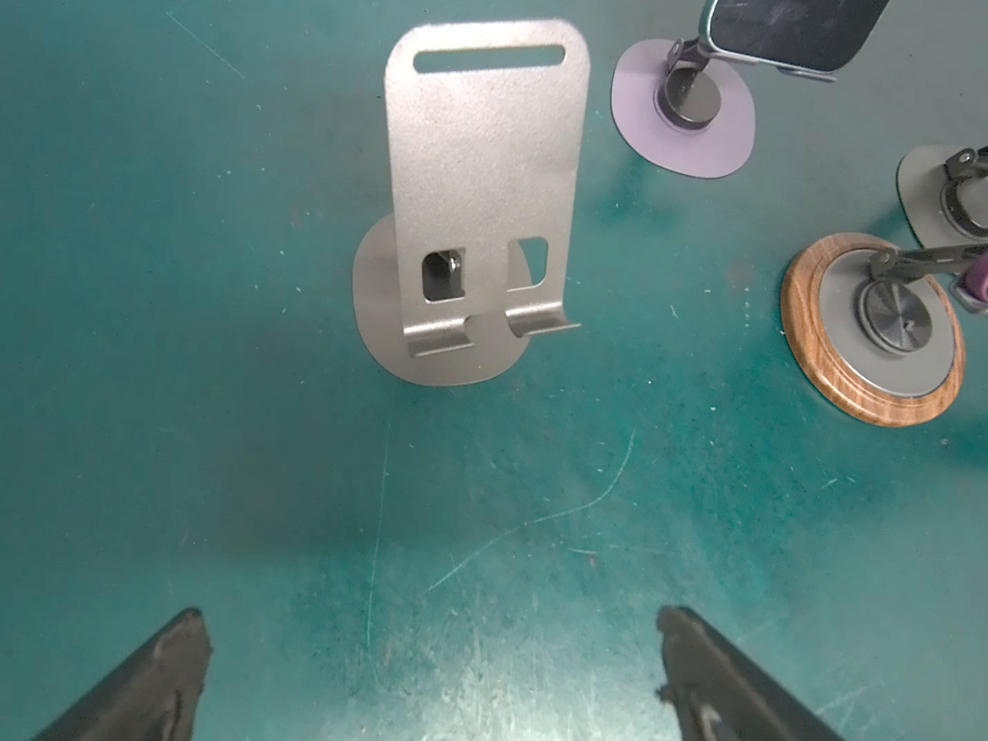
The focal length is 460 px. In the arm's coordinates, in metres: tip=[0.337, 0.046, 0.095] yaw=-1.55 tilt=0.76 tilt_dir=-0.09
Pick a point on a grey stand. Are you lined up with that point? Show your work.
Grey stand: at (485, 131)
Spot straight below the gripper: (404, 591)
Error right in the image ≈ 0.017 m
Error up in the image ≈ 0.121 m
Image right, in the arm's axes = (cos(yaw), sin(yaw)) = (cos(-1.55), sin(-1.55)) = (0.021, -1.000)
Image up, in the arm's axes = (-sin(yaw), cos(yaw)) = (1.000, 0.021)
Move = error right × image right + error up × image up = 0.017 × (0.021, -1.000) + 0.121 × (1.000, 0.021) = (0.121, -0.014) m
New position = tip + move = (0.337, 0.046) + (0.121, -0.014) = (0.458, 0.032) m
Length of the move = √(0.121² + (-0.014)²) = 0.122 m
Lined up (within 0.02 m)? 0.122 ≥ 0.02, so no
